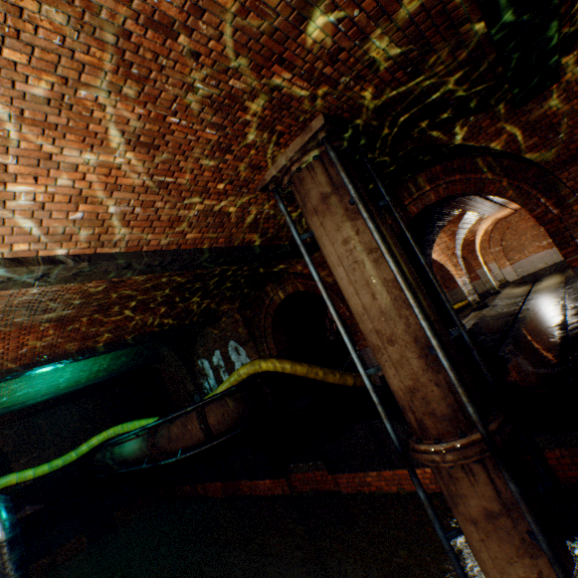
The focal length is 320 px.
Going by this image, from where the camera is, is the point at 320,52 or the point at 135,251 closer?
the point at 320,52

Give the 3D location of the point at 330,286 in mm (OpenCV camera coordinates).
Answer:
(1209, -85, 9423)

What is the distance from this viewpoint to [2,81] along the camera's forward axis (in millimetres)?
2194

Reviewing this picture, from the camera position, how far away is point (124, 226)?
4044 mm

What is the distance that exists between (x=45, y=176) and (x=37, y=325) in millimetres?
4553

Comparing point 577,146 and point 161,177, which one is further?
point 577,146

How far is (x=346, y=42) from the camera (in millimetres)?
3071

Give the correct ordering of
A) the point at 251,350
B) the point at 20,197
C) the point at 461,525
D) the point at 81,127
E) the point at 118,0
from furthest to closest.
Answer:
the point at 251,350
the point at 461,525
the point at 20,197
the point at 81,127
the point at 118,0

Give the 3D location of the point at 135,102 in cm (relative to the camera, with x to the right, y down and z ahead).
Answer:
(-138, -167, 280)

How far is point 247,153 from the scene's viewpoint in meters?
4.14

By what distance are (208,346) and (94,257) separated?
1046 cm

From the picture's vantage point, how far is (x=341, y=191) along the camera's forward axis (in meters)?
4.40

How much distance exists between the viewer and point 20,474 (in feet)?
35.4

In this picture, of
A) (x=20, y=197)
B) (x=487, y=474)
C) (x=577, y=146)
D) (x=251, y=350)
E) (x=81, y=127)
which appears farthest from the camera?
(x=251, y=350)

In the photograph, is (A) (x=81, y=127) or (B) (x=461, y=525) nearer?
(A) (x=81, y=127)

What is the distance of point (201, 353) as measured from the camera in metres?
14.5

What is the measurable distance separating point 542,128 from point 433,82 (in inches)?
114

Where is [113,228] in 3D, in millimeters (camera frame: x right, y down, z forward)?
(-2231, -770, 3966)

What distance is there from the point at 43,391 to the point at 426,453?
12318mm

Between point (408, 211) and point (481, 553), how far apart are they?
21.3 ft

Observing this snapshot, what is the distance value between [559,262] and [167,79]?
88.7 ft

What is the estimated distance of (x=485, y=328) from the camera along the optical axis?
12300 millimetres

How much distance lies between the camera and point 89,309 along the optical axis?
661 cm
